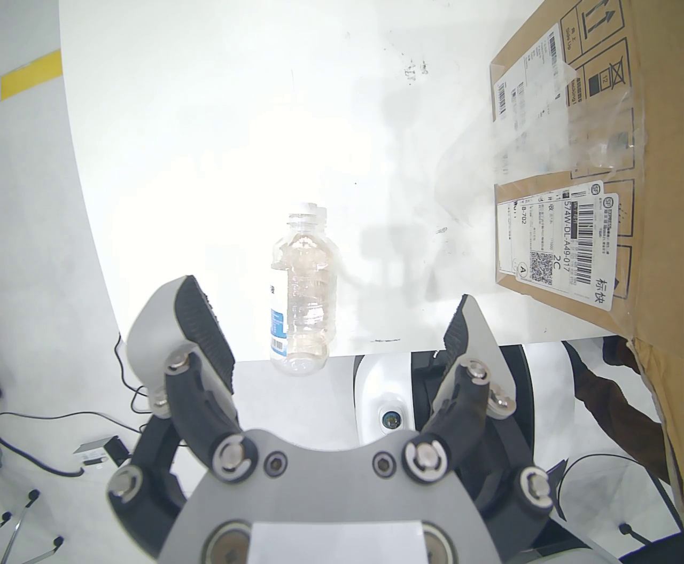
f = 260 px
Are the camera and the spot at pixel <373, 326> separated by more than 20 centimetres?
Yes
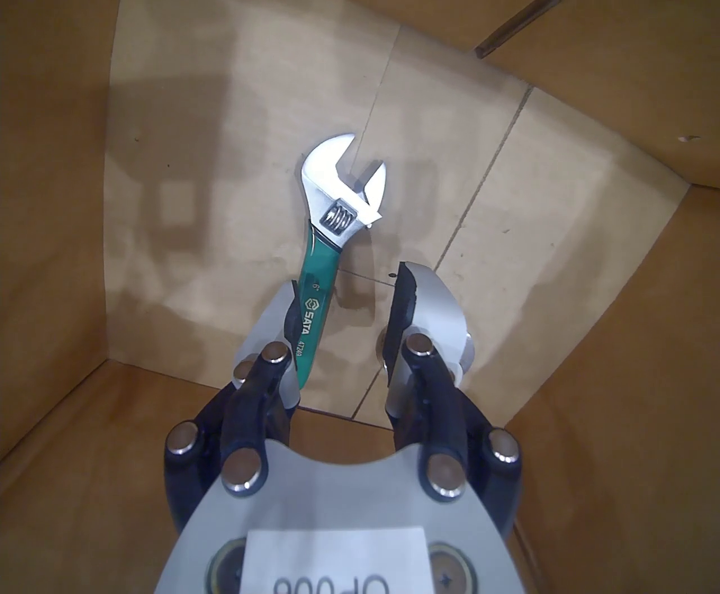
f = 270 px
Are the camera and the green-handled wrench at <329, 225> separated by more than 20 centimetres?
No
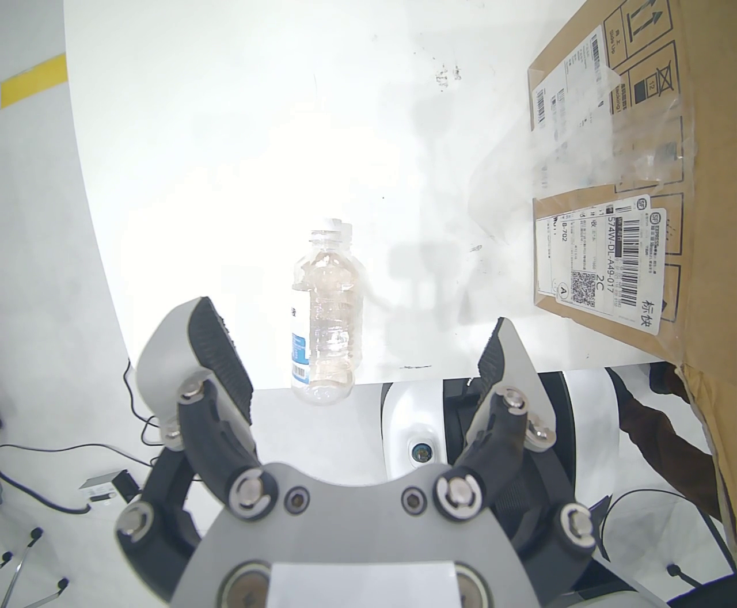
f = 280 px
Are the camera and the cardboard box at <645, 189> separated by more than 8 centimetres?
Yes
